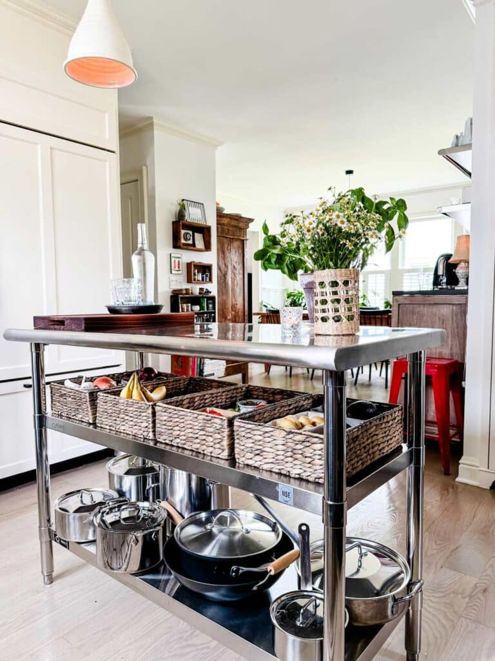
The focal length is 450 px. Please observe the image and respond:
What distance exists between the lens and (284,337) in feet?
3.55

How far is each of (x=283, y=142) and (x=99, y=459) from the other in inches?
160

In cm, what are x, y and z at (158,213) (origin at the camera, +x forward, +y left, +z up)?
(464, 91, 119)

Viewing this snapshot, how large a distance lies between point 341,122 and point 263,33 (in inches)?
74.1

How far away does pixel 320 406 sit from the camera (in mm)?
1391

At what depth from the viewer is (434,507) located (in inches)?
92.0

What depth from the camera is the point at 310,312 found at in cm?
139

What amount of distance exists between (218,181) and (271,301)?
3.06m

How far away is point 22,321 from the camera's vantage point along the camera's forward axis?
2.68 meters

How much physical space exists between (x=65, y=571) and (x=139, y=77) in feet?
11.8

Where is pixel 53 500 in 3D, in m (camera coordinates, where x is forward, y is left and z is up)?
(2.46, 1.05, -0.92)

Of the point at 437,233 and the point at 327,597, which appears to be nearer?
the point at 327,597

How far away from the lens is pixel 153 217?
15.2ft

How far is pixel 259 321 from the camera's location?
711 centimetres

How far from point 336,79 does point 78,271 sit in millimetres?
2666

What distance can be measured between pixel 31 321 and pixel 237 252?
3678 millimetres

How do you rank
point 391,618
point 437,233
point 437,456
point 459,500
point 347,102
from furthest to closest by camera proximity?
1. point 437,233
2. point 347,102
3. point 437,456
4. point 459,500
5. point 391,618

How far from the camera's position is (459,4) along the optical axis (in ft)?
9.29

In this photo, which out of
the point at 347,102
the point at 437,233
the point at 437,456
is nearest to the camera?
the point at 437,456

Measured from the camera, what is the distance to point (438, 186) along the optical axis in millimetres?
7871

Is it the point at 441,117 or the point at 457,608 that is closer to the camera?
the point at 457,608

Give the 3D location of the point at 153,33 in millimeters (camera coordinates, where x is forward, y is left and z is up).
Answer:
(3090, 640, 2021)

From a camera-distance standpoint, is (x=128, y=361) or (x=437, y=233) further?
(x=437, y=233)
